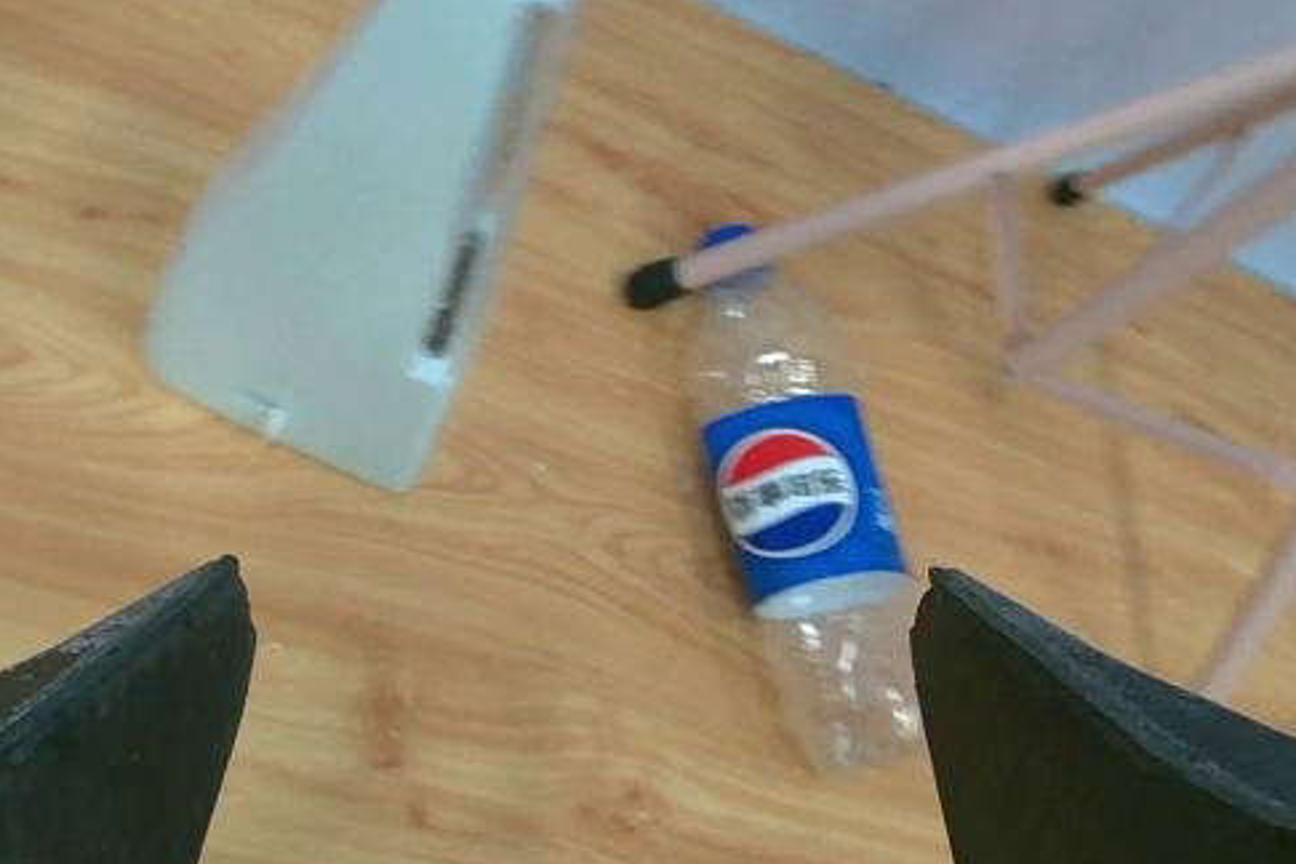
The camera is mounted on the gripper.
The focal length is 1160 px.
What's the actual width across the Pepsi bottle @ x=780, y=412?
6.2 centimetres or so.
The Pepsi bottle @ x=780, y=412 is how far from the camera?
Around 45.2 centimetres.
